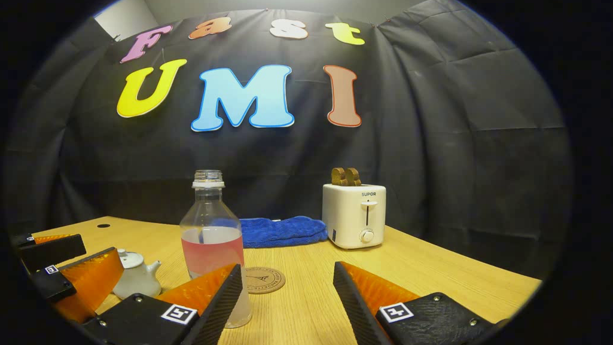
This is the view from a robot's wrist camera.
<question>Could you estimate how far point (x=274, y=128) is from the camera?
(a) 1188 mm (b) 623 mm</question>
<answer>b</answer>
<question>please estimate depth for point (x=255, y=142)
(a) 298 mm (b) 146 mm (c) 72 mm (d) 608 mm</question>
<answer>d</answer>
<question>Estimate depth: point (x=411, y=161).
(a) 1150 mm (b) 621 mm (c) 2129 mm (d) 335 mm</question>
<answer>b</answer>
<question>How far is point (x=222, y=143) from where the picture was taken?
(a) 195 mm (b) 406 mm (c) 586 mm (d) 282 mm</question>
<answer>c</answer>
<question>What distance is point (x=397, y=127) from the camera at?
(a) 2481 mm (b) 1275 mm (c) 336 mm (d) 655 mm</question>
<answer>d</answer>
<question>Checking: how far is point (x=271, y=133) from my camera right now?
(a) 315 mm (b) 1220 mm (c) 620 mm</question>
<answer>c</answer>
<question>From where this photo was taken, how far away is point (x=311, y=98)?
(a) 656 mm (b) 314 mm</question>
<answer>a</answer>
